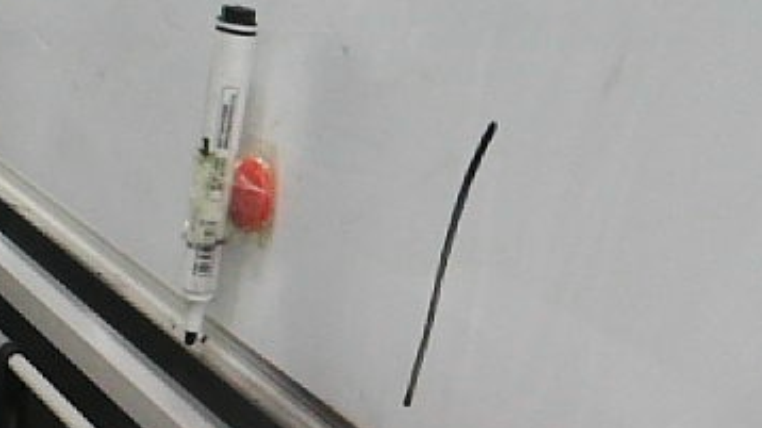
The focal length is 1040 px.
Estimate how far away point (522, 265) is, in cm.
31.4
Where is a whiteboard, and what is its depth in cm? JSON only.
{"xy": [703, 384], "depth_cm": 27.5}
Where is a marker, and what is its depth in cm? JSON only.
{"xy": [235, 30], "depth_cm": 37.3}
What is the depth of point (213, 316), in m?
0.44
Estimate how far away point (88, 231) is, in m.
0.52
